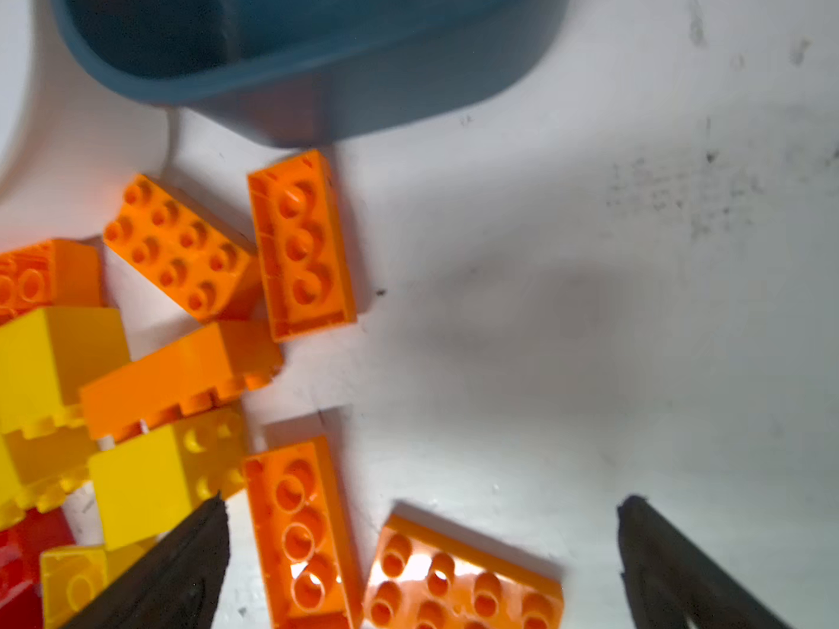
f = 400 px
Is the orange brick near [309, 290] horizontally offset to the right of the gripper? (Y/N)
N
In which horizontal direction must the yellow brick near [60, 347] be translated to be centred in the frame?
Right
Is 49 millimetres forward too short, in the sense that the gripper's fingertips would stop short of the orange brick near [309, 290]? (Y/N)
Y
